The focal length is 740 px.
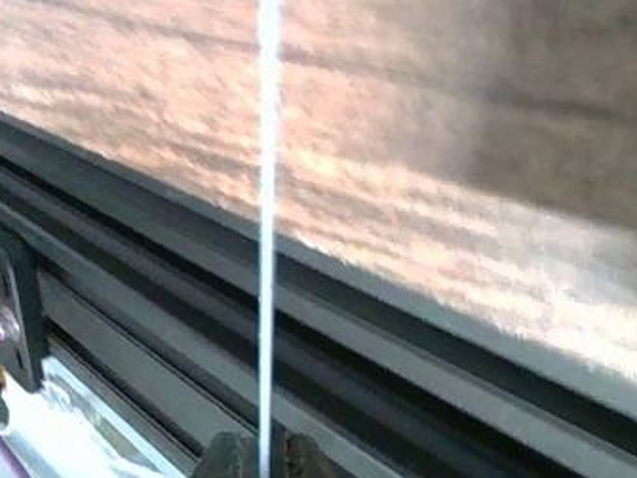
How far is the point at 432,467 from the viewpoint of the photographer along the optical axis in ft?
0.53

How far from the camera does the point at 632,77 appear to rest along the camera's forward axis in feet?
0.34

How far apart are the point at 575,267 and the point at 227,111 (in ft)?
0.28

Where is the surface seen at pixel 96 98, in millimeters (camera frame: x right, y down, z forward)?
(-66, -42, 213)

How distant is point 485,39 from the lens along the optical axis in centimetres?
11.8

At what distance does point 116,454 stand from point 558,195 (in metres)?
0.21

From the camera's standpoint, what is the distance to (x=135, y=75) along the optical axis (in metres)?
0.19

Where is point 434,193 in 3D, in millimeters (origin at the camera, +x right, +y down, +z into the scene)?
(20, -8, 135)

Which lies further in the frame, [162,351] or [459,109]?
[162,351]

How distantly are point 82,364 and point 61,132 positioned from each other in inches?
3.77

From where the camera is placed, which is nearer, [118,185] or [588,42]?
[588,42]

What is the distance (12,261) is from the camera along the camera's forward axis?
11.07 inches

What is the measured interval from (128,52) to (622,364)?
0.14 metres

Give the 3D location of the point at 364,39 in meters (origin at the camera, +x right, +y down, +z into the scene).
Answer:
(0.008, -0.036, 0.135)

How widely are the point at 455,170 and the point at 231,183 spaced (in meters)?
0.07

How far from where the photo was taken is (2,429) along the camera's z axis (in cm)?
37.9

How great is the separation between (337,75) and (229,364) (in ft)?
0.30

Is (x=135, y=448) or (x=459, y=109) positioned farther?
(x=135, y=448)

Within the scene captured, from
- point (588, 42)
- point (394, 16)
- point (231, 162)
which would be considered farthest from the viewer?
point (231, 162)

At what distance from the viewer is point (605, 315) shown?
4.68 inches

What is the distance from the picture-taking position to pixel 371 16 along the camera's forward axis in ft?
0.43

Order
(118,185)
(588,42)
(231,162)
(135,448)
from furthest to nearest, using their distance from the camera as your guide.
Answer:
(135,448) → (118,185) → (231,162) → (588,42)

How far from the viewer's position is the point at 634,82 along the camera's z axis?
0.343ft
